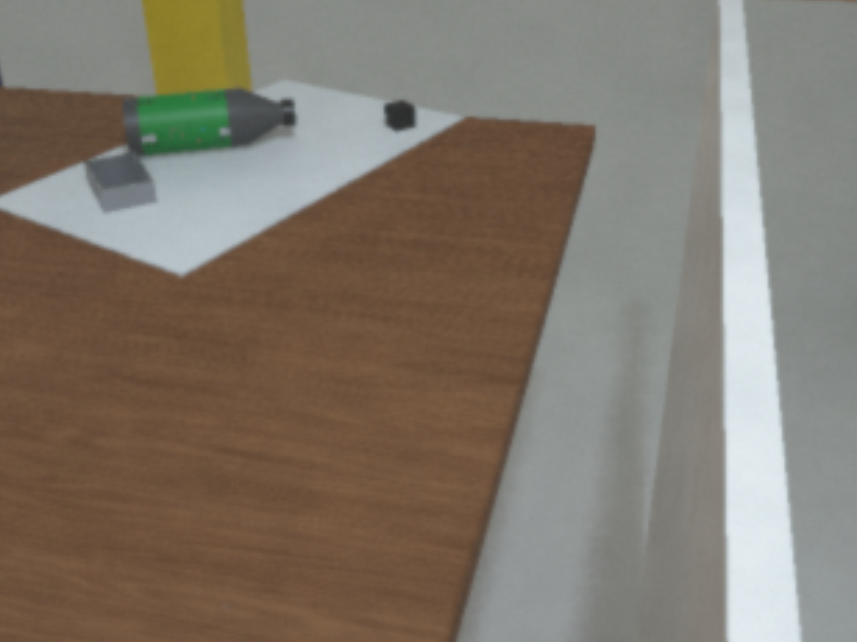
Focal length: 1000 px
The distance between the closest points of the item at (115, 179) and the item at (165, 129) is 2 centimeters.
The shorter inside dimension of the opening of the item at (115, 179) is 5 centimeters.
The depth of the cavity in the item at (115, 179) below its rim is 2 centimeters.
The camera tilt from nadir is 59°.
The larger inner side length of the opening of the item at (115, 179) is 8 centimeters.
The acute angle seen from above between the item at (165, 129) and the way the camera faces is 78°.
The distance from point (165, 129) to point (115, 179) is 8 centimeters.
